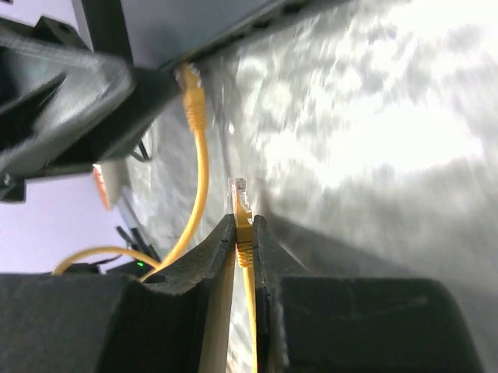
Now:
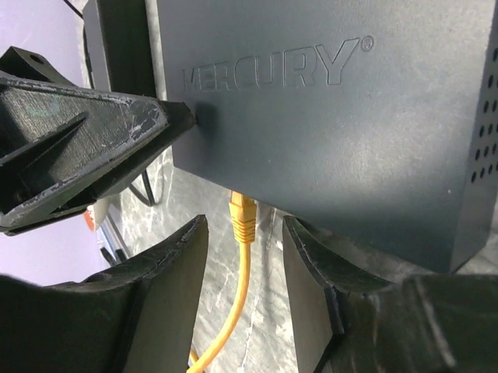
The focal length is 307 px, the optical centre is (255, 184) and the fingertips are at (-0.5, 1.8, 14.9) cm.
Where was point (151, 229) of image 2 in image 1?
[151, 189]
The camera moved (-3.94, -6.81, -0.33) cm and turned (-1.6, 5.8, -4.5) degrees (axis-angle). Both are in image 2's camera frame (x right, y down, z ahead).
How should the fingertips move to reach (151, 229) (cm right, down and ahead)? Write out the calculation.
In image 1: (151, 189)
Lens distortion: small
Without the rotation = (151, 189) rotated by (1.6, -5.8, 4.5) degrees = (115, 171)
Shift in y = 171 - 229 = -58 px
Pixels from centre = 171 - 184 = -13 px
Depth = (focal length * move down - pixels from centre * move ahead) / shift = (307 * (-6.81) - (-13) * (-0.33)) / (-58) = (-2090.67 - 4.29) / (-58) = -2094.96 / (-58) = 36.1 cm
Right of the camera = (x - centre x) * depth / focal length = (151 - 255) * 36.1 / 307 = -12.2 cm
Down from the camera = (y - centre y) * depth / focal length = (229 - 184) * 36.1 / 307 = 5.3 cm
From the fingertips = (right, down, depth) - fingertips = (-12.2, 5.3, 36.1) - (-0.5, 1.8, 14.9) = (-11.7, 3.5, 21.2) cm
Would closing now pinch that exact spot? no
